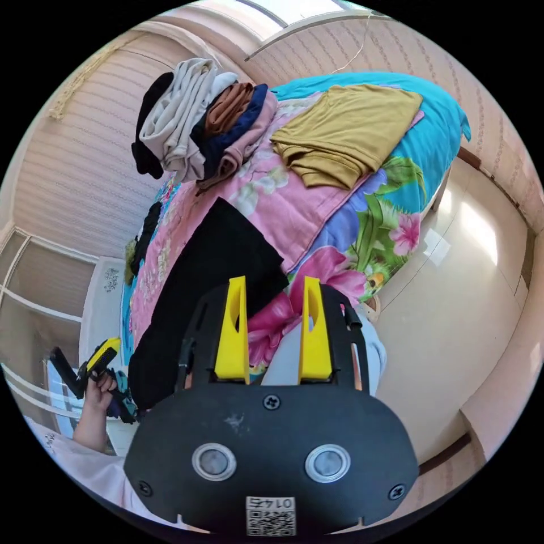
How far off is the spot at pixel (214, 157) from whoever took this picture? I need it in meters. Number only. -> 0.314
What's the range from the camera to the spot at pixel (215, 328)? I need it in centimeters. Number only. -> 7.7
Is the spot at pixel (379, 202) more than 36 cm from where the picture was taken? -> nope
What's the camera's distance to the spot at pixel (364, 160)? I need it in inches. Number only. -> 6.4
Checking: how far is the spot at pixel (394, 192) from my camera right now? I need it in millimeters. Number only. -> 171
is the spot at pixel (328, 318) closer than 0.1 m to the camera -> yep
